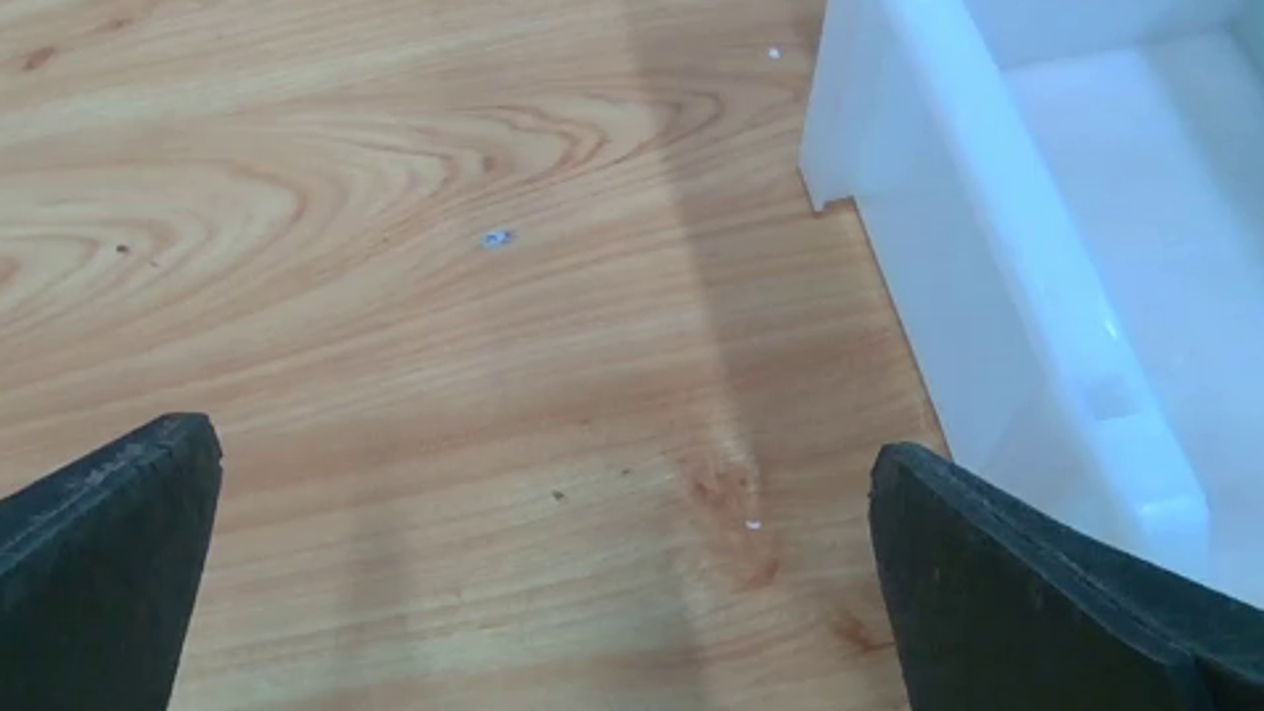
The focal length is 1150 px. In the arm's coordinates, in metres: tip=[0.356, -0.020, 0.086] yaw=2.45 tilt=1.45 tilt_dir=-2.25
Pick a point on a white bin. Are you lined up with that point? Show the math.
White bin: pixel (889, 14)
Where the gripper would land if lowered straight down: (585, 630)
Offset right in the picture ≈ 0.055 m
Offset up in the picture ≈ 0.075 m
Picture right, in the arm's axes = (cos(yaw), sin(yaw)) = (cos(2.45), sin(2.45)) = (-0.770, 0.638)
Picture up, in the arm's axes = (-sin(yaw), cos(yaw)) = (-0.638, -0.770)
Move = offset right × picture right + offset up × picture up = 0.055 × (-0.770, 0.638) + 0.075 × (-0.638, -0.770) = (-0.090, -0.023) m
New position = tip + move = (0.356, -0.020) + (-0.090, -0.023) = (0.266, -0.043) m
Distance to move = √((-0.090)² + (-0.023)²) = 0.093 m
Lined up (within 0.02 m)? 0.093 ≥ 0.02, so no
